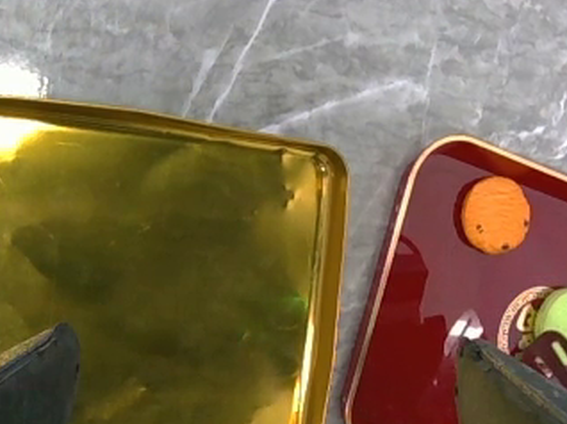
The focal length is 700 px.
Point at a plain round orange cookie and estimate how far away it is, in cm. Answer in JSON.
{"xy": [494, 212], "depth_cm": 36.7}
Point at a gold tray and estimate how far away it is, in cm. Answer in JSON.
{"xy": [184, 239], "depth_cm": 31.3}
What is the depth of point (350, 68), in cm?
33.6
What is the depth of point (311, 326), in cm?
34.1
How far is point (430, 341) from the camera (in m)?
0.37
